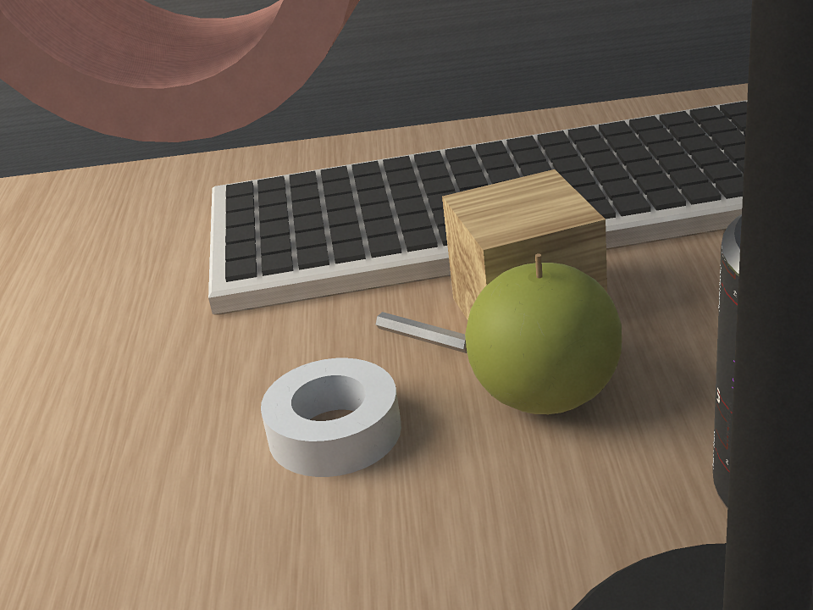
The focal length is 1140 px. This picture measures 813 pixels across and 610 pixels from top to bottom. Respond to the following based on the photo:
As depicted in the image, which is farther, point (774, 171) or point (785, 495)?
point (785, 495)

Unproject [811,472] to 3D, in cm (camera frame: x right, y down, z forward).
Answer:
(10.0, 4.1, 28.1)

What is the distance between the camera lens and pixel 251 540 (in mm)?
442

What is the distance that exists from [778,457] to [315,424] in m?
0.230

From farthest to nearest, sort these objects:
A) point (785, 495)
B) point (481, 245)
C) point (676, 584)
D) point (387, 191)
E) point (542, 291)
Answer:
1. point (387, 191)
2. point (481, 245)
3. point (542, 291)
4. point (676, 584)
5. point (785, 495)

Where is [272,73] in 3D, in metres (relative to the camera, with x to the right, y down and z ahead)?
(-0.030, -0.052, 0.254)

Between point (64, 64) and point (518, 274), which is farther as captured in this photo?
point (518, 274)

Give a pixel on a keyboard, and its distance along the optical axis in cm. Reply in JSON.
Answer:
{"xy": [404, 209], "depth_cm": 62.5}

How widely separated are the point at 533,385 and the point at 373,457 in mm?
73

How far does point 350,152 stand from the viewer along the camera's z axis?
73.8 centimetres

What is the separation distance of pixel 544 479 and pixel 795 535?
0.167 m

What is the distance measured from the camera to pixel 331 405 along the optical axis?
50.5 cm

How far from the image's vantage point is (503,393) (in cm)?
46.7

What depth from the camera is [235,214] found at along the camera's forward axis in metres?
0.644

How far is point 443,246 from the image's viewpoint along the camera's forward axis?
59.2 cm

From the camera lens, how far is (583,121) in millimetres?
738

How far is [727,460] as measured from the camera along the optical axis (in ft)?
1.344

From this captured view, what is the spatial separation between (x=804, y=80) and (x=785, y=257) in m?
0.041
